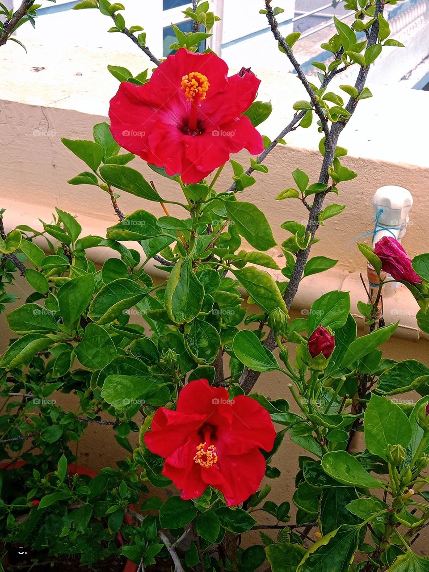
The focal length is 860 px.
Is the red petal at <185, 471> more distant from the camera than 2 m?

no

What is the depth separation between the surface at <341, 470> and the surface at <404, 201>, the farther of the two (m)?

0.350

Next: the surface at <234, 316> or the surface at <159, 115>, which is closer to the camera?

surface at <159, 115>

